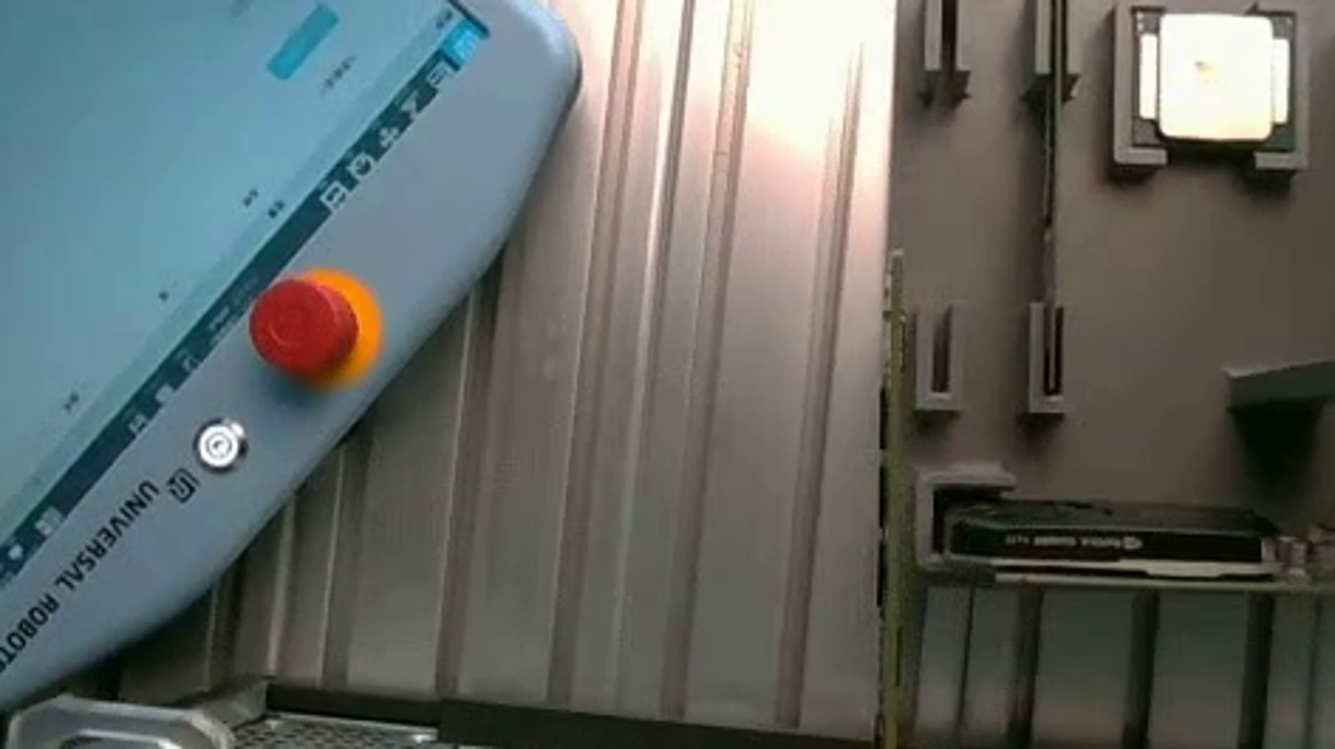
A grasp on the square silver processor @ (1211, 66) requires a jaw opening of about 5 centimeters.
